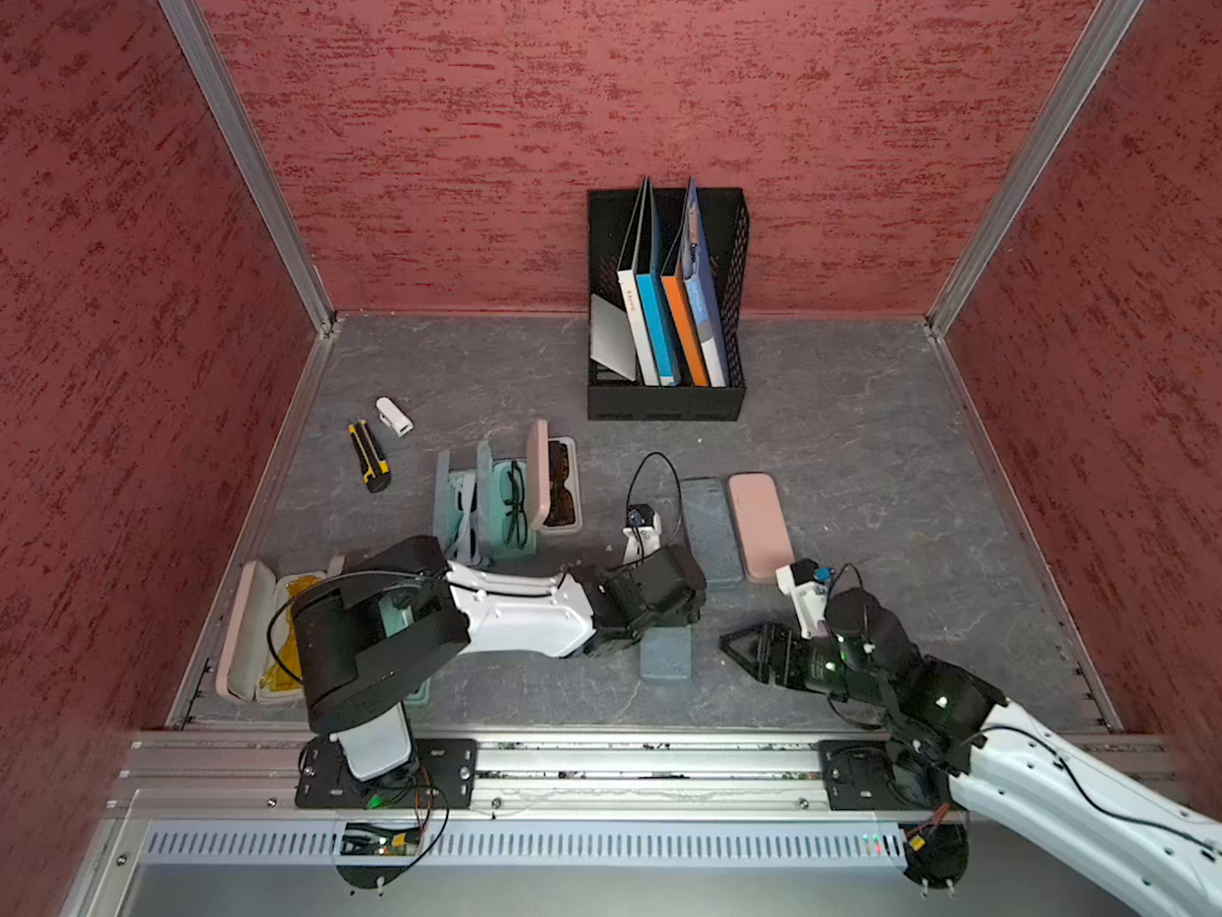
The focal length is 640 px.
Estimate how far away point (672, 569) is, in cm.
67.6
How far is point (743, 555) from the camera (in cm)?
91.0
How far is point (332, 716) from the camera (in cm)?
44.3
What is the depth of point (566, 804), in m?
0.744
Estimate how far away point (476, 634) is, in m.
0.484
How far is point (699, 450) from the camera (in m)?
1.051
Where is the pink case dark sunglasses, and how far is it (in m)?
(553, 480), 0.992 m
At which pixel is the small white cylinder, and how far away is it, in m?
(389, 414), 1.052 m
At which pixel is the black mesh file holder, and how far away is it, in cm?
(607, 399), 104.1 cm
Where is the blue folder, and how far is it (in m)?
(712, 339), 0.946 m
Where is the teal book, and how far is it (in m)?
(666, 344), 0.963 m
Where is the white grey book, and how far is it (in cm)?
(647, 366), 100.0 cm
